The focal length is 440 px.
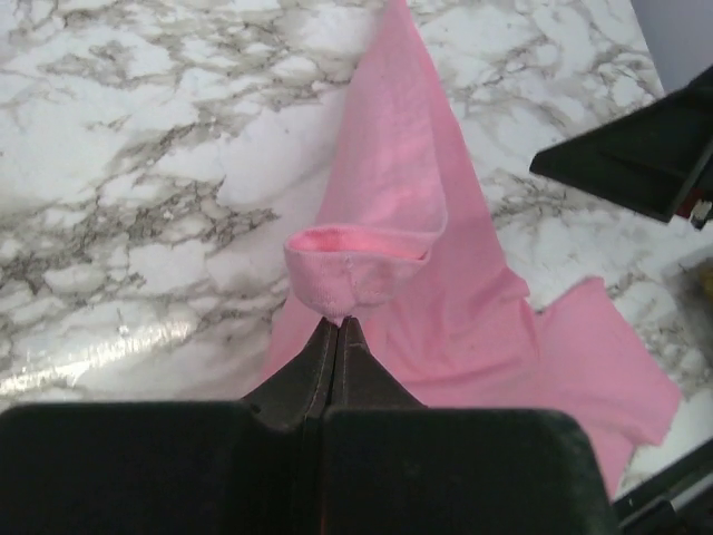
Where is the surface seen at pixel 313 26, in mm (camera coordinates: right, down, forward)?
(-45, -243, 428)

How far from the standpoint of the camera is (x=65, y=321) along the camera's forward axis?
12.68 inches

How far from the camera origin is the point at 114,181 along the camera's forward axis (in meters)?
0.348

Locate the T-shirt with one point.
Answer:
[390,190]

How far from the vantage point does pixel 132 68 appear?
0.366 m

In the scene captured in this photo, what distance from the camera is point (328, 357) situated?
106mm

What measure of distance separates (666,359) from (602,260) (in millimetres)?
142

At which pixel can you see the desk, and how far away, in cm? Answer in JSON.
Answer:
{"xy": [134, 144], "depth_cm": 35.7}

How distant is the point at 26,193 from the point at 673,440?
26.74 inches

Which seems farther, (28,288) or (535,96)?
(535,96)

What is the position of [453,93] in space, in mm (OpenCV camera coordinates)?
(102, -194, 469)

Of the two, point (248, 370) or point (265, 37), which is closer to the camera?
point (248, 370)

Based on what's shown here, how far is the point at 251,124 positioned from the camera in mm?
392

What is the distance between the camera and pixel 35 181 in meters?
0.330

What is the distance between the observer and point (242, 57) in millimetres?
399

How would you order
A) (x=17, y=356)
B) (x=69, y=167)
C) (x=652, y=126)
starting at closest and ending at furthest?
(x=652, y=126), (x=17, y=356), (x=69, y=167)

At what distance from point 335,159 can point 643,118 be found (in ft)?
0.818

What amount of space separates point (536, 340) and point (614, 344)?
108 mm

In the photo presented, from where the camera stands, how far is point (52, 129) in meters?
0.339
